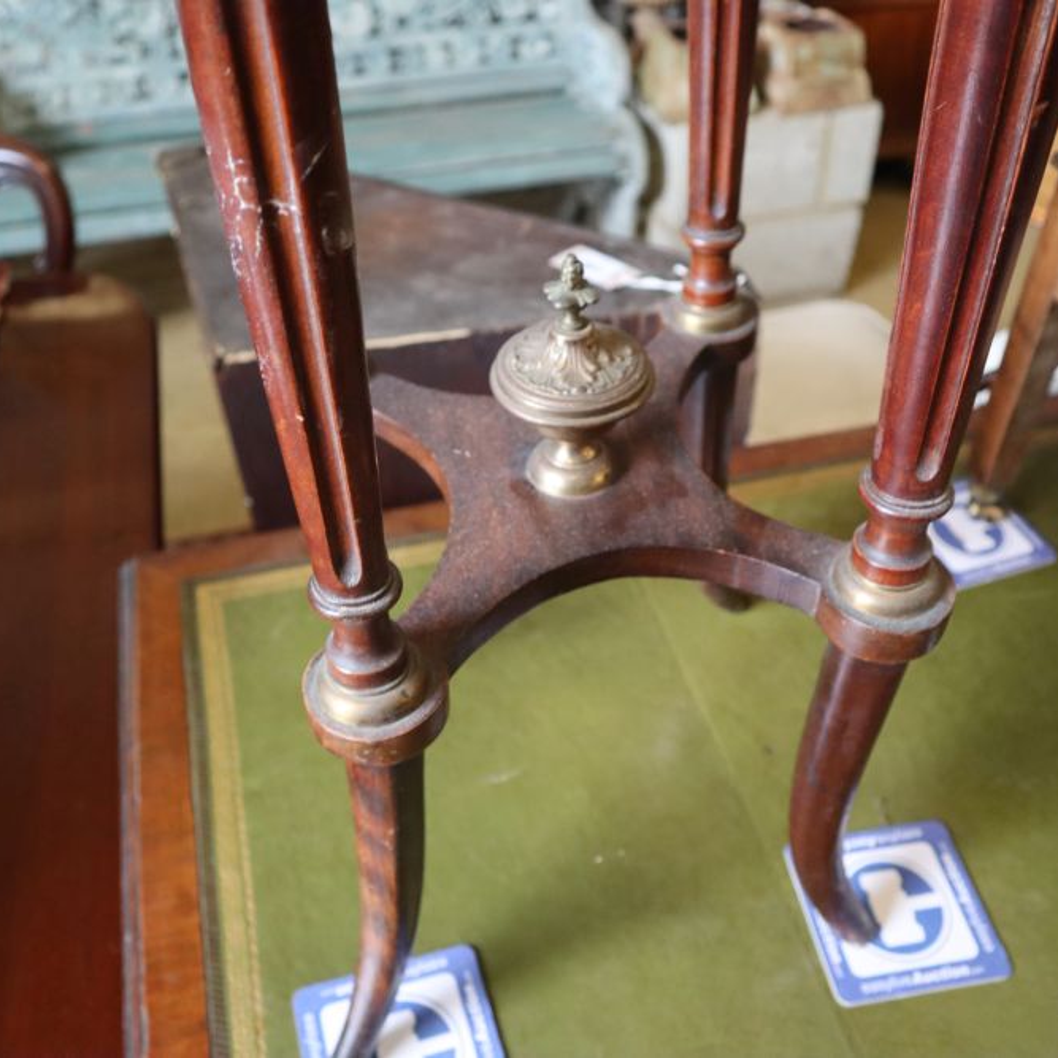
What depth does the camera see the blue and white auction label at (x=908, y=919) at? No need to be exact. 77 cm
Between the curved cabriole foot at (x=836, y=782) and the ornate brass urn finial at (x=571, y=387), who has larger size in reality? the curved cabriole foot
Determine whether the blue and white auction label at (x=908, y=919) is narrower than 5.7 cm. Reply YES or NO. NO
